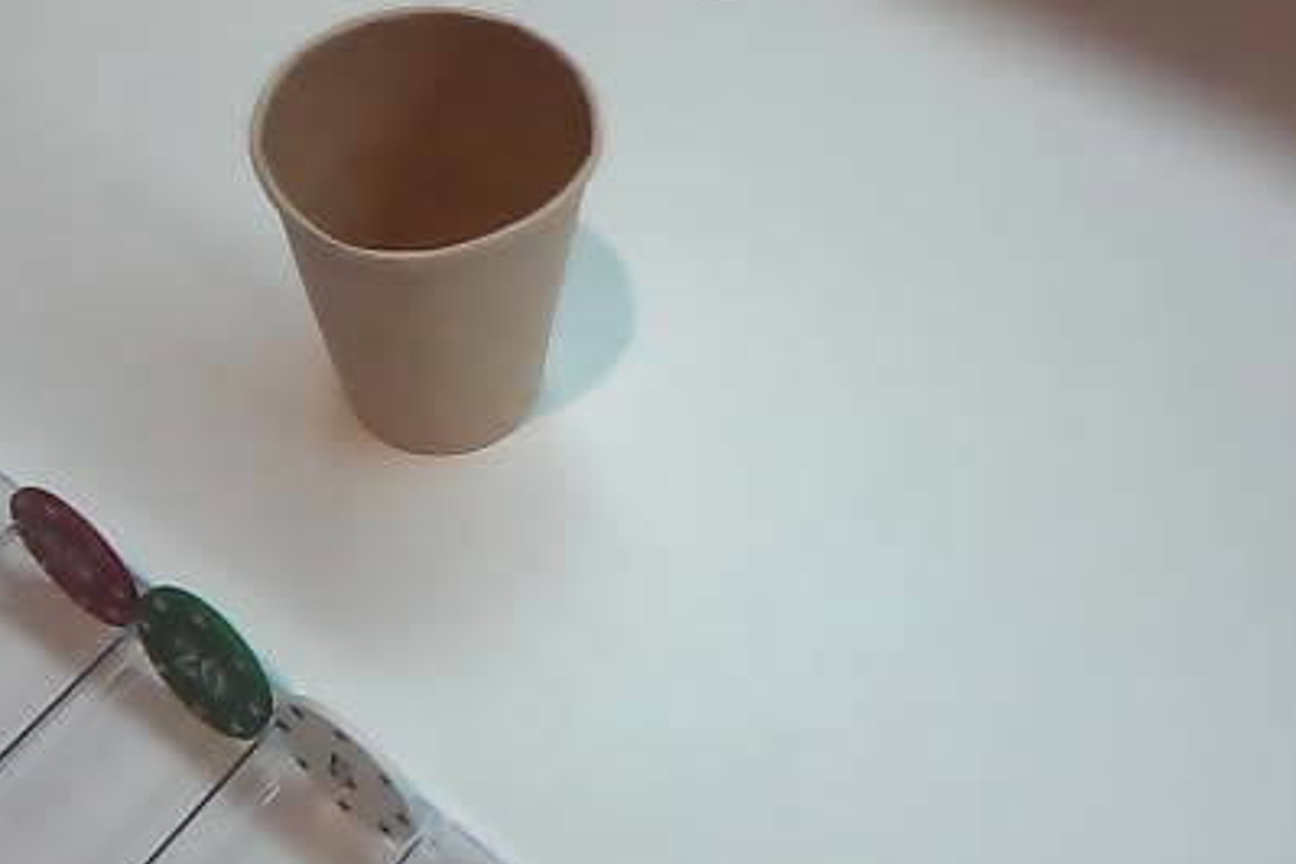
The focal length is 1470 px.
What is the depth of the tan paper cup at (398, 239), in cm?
36.0
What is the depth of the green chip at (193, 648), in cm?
31.6
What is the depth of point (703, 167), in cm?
43.8
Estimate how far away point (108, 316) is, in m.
0.40
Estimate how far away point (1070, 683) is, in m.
0.34
